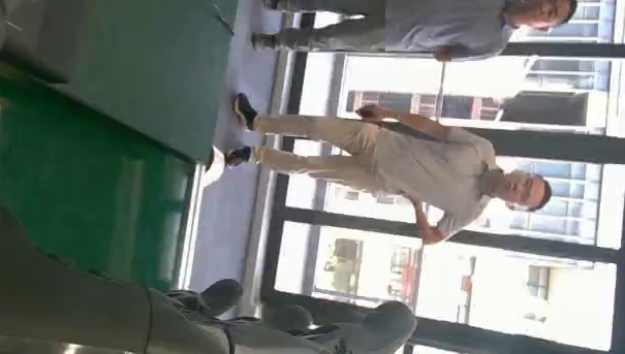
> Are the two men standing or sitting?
Standing
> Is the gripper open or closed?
Can't tell from this view
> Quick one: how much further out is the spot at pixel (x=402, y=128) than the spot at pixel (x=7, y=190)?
183cm
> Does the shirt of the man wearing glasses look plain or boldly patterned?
His shirt looks plain, with no bold pattern.
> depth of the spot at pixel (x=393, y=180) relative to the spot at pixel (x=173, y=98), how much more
159cm
